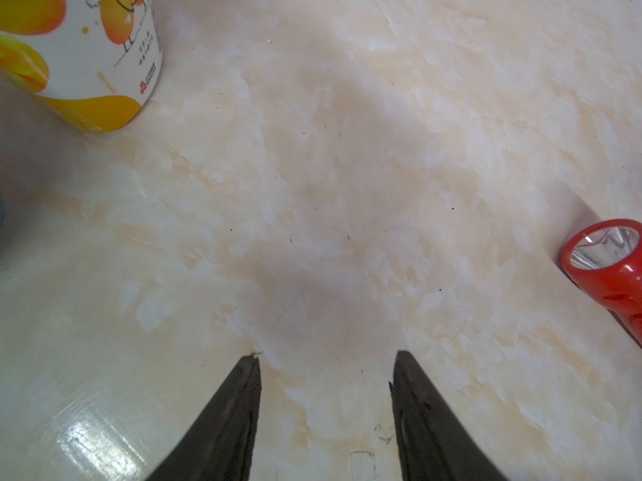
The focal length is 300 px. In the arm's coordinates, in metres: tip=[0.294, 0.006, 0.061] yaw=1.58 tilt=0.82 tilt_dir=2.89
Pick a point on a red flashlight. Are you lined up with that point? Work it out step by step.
Red flashlight: pixel (617, 261)
Where the gripper would land if lowered vertically: (294, 352)
Offset right in the image ≈ 0.165 m
Offset up in the image ≈ 0.039 m
Image right, in the arm's axes = (cos(yaw), sin(yaw)) = (cos(1.58), sin(1.58)) = (-0.009, 1.000)
Image up, in the arm's axes = (-sin(yaw), cos(yaw)) = (-1.000, -0.009)
Move = offset right × image right + offset up × image up = 0.165 × (-0.009, 1.000) + 0.039 × (-1.000, -0.009) = (-0.040, 0.165) m
Target = tip + move = (0.294, 0.006) + (-0.040, 0.165) = (0.254, 0.171) m
Distance to move = √((-0.040)² + 0.165²) = 0.170 m
Lined up (within 0.02 m)? 0.170 ≥ 0.02, so no
